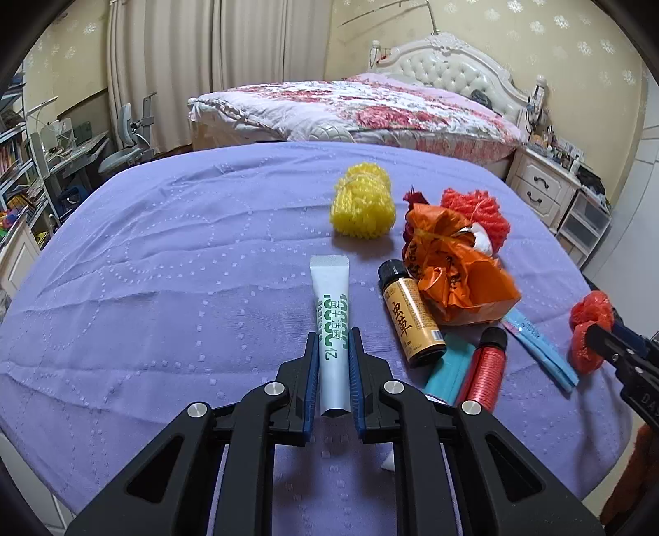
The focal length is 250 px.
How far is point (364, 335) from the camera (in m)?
0.149
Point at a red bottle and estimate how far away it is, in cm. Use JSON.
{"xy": [486, 367], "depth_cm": 11.6}
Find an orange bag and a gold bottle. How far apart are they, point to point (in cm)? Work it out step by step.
Orange bag: at (453, 272), depth ≈ 14.3 cm
Gold bottle: at (412, 318), depth ≈ 13.8 cm
Difference across the image ≈ 3.9 cm
Depth difference = 14.3 - 13.8 = 0.5 cm
Distance = √(difference across the image² + depth difference²) = √(3.9² + 0.5²) = 3.9 cm
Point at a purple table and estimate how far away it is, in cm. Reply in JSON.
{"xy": [165, 289], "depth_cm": 16.0}
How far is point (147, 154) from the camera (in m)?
1.460
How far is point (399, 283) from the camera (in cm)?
15.4
